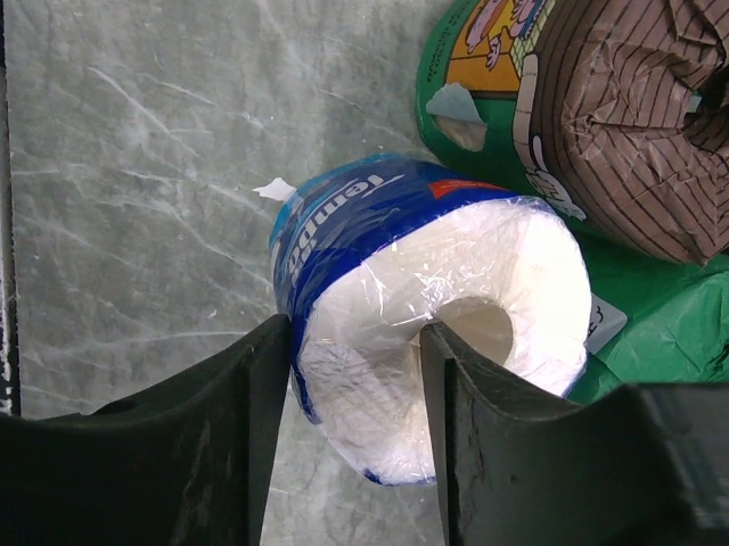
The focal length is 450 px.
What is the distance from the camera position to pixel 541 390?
0.279ft

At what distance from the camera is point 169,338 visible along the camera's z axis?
0.778 ft

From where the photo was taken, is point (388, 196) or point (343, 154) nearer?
point (388, 196)

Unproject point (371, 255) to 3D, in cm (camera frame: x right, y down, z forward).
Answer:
(0.0, -0.4, 12.7)

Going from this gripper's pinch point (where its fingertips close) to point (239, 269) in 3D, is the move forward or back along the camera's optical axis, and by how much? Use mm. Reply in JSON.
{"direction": "forward", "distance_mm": 83}

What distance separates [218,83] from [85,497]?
19.3 centimetres

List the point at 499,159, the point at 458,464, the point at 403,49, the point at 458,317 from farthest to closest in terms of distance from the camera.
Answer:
the point at 403,49 → the point at 499,159 → the point at 458,317 → the point at 458,464

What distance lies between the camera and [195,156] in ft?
0.682

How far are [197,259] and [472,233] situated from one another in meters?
0.151

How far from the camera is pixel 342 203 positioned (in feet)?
0.529

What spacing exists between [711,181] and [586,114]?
0.055 metres

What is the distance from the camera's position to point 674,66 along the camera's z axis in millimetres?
123

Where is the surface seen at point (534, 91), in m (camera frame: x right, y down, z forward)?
(0.049, -0.054, 0.134)

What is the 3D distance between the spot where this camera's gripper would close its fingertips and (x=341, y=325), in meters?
0.020

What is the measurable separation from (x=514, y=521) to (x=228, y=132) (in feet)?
0.641

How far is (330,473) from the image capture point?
300 millimetres

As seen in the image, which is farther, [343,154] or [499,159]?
[343,154]

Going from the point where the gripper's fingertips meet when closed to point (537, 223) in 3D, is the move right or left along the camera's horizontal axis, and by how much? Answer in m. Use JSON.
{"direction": "right", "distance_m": 0.053}

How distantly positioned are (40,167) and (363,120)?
0.482 ft

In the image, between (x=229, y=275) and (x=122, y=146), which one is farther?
(x=229, y=275)

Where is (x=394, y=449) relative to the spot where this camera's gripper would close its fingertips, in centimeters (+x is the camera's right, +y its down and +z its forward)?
(1.0, 4.5, 0.3)

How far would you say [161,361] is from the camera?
0.241 metres

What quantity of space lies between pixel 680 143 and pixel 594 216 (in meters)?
0.032

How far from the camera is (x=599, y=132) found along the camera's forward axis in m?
0.127

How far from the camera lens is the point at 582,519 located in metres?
0.049

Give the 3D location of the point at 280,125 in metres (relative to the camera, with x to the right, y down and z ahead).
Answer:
(-0.044, -0.069, 0.212)

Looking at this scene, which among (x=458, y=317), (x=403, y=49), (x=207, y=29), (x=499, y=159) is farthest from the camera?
(x=403, y=49)
